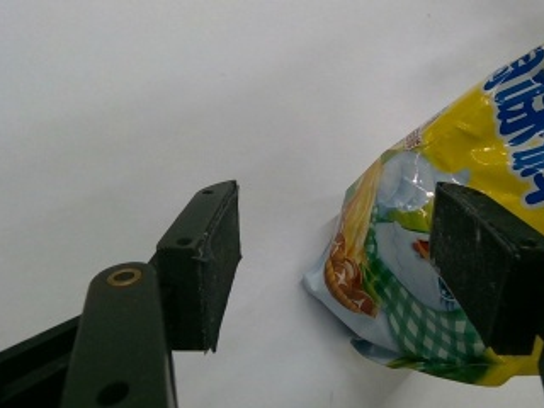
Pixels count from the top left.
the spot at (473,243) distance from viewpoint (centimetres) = 7.9
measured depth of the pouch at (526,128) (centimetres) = 11.3
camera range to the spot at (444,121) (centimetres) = 13.1
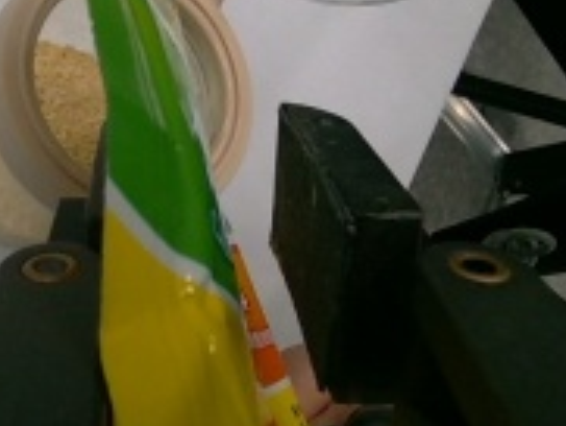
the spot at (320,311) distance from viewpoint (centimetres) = 9.0
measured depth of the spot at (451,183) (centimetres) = 148.0
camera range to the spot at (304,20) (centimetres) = 35.5
